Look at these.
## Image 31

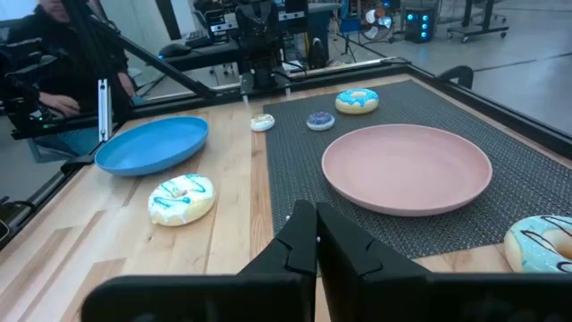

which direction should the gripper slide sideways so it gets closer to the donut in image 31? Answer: left
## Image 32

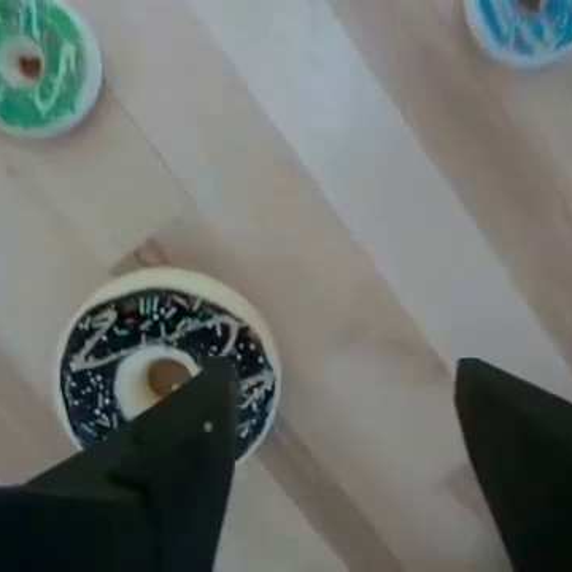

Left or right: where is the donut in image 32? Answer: left
